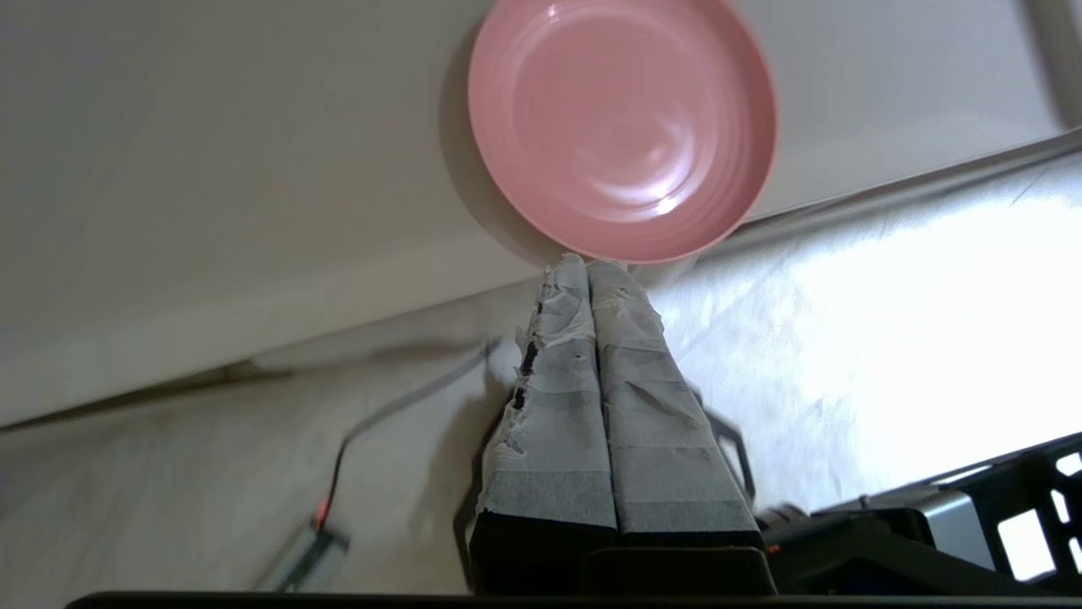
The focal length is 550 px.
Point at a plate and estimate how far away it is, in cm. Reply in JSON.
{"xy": [622, 128], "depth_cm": 36.8}
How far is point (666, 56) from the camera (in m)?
0.38
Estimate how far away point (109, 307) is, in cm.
29.6
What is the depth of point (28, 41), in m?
0.30
